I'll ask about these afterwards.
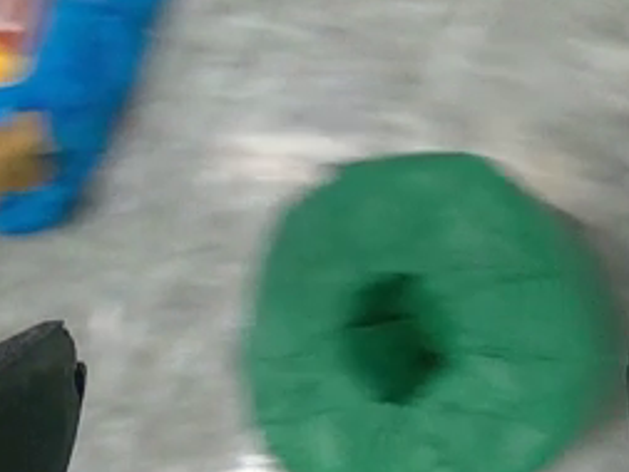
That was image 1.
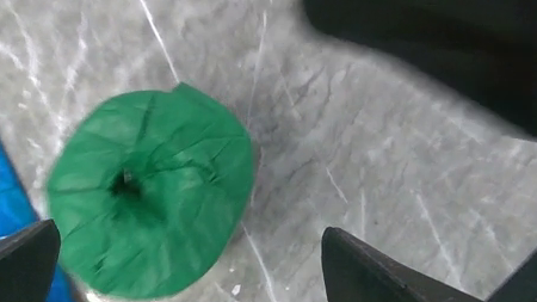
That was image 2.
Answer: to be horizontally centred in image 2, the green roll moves right.
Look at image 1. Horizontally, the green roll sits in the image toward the right.
